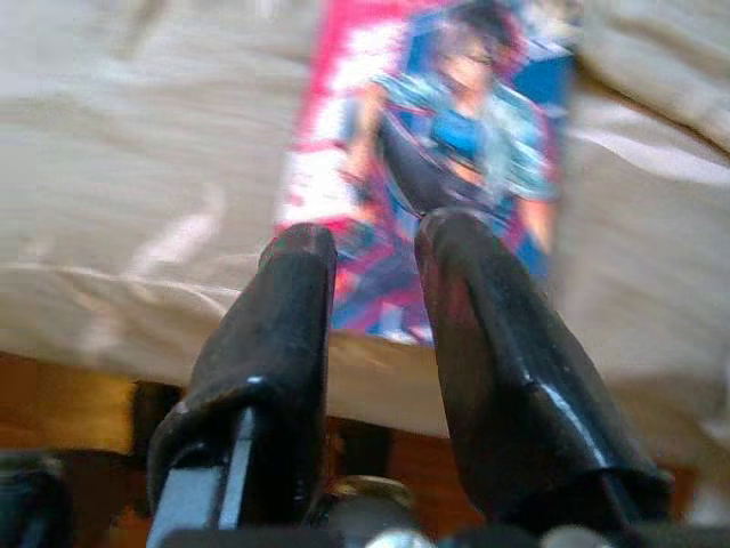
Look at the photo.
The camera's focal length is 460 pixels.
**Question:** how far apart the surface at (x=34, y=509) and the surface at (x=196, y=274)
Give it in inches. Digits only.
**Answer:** 10.1

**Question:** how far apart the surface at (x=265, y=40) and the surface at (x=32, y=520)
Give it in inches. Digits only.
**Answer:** 15.3

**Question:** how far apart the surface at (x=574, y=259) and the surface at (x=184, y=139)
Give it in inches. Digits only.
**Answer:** 9.5

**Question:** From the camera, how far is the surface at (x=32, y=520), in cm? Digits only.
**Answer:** 34.6

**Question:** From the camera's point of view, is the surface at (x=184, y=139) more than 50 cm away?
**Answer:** No.

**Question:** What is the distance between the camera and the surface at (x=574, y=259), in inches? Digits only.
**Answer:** 10.2

